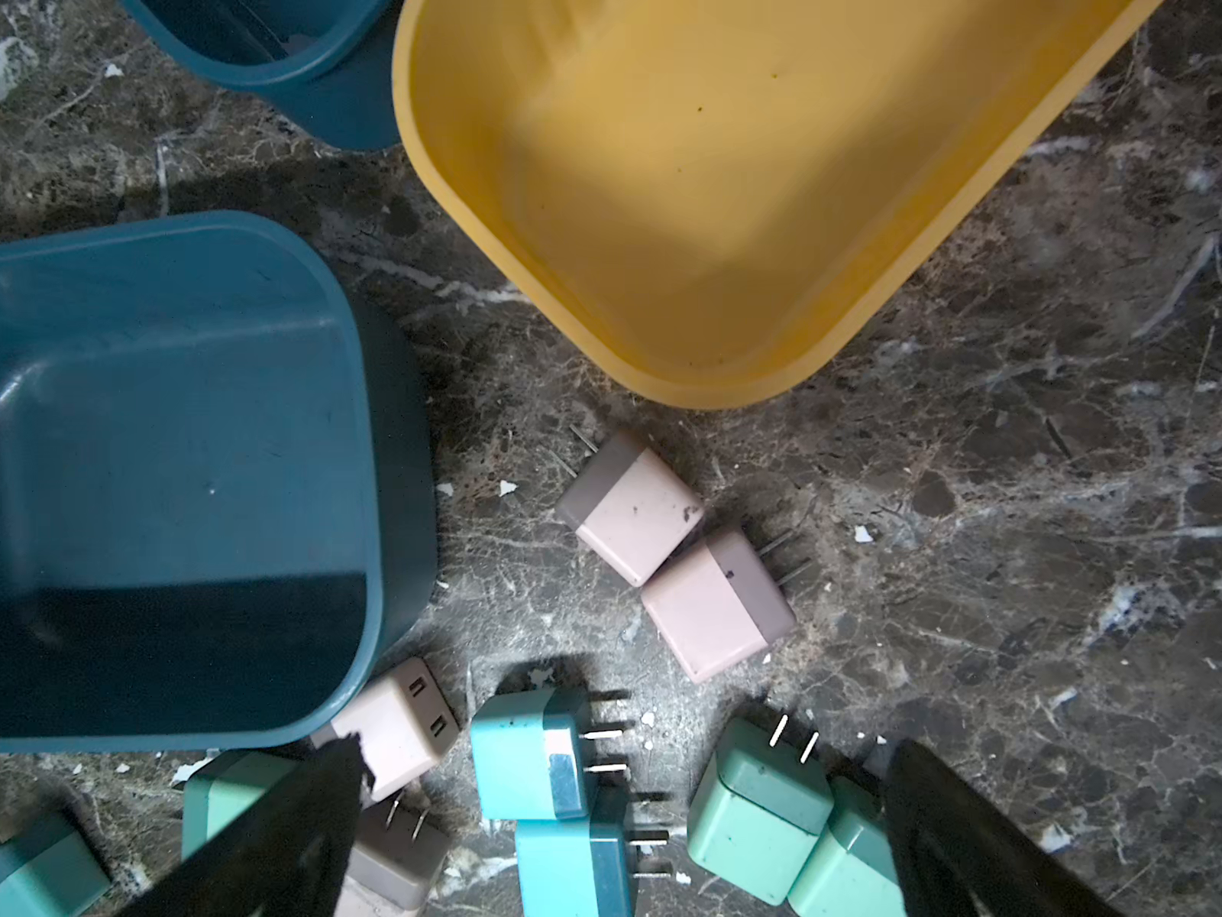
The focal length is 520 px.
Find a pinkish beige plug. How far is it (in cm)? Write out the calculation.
Location: (719, 609)
Opposite edges: (664, 637), (768, 572)
Size in pixels = √((768 − 664)² + (637 − 572)²) = 123 px
Real size ≈ 4.5 cm
Depth = focal length × real size / size in pixels = 520 × 4.5 / 123 = 19.0 cm
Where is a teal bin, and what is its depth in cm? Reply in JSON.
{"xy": [163, 523], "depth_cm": 24.3}
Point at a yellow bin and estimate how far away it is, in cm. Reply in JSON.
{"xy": [709, 170], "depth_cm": 20.8}
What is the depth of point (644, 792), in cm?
22.1
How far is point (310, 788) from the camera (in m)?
0.079
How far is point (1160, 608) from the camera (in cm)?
19.4
